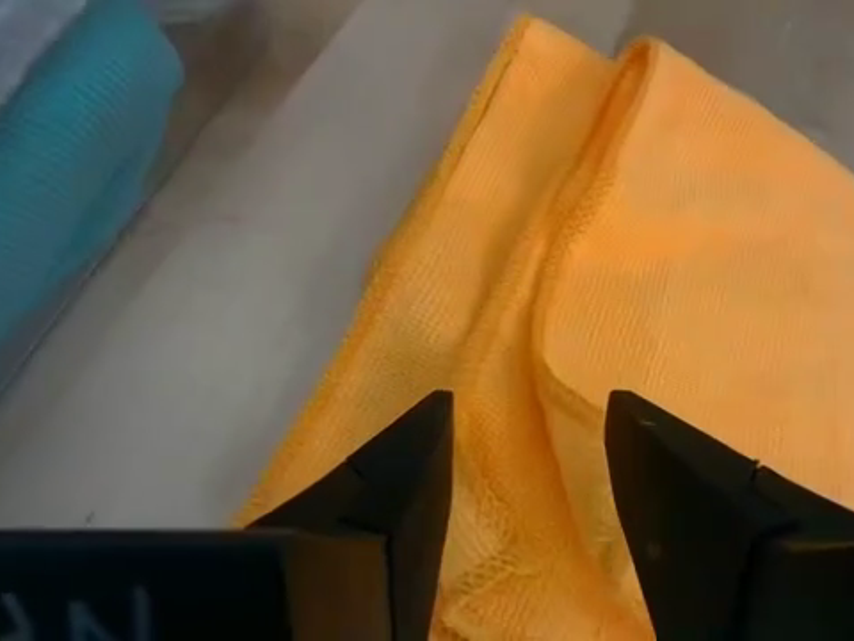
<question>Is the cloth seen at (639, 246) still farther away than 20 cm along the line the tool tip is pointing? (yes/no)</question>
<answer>no</answer>
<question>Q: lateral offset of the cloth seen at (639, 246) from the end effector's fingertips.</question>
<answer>4.0 cm to the right</answer>
